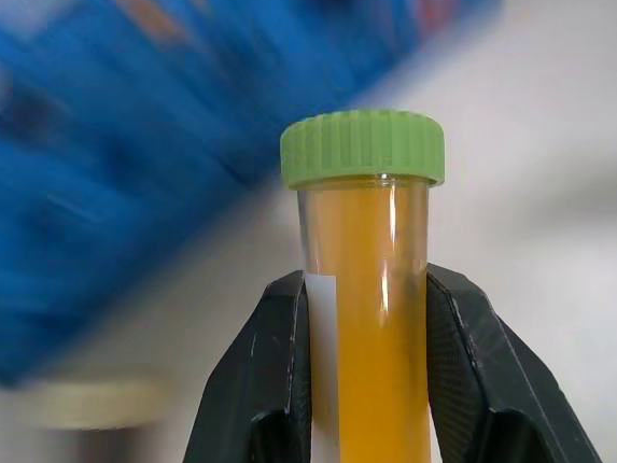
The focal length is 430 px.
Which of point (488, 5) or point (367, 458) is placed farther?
point (488, 5)

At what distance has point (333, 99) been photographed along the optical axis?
0.501 feet

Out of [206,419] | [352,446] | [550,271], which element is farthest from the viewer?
[550,271]

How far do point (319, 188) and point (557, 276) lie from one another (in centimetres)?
10.9

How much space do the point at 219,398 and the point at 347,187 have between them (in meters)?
0.041

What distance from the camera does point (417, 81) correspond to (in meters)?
0.166

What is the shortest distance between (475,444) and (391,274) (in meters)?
0.031

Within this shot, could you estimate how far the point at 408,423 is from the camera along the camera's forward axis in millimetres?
79

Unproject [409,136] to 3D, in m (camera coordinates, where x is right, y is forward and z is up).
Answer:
(0.018, 0.075, 0.017)

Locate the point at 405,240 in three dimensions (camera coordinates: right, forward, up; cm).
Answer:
(1.8, 7.9, -0.2)

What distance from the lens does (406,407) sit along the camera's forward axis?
7.8cm

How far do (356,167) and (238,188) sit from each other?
88 millimetres

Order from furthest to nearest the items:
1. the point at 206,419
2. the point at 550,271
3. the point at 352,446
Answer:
the point at 550,271 → the point at 352,446 → the point at 206,419

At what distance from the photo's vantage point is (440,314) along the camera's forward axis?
0.249 feet

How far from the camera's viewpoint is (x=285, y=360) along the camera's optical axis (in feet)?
0.213

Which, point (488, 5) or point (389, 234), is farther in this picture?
point (488, 5)

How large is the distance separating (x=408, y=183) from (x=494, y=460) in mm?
47

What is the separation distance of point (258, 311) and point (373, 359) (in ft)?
0.074

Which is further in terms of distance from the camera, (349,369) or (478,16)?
(478,16)

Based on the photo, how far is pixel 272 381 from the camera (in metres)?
0.062

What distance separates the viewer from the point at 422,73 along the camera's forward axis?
0.167 m

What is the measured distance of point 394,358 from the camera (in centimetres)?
7.8

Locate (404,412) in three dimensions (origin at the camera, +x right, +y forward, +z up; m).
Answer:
(0.018, 0.078, -0.034)
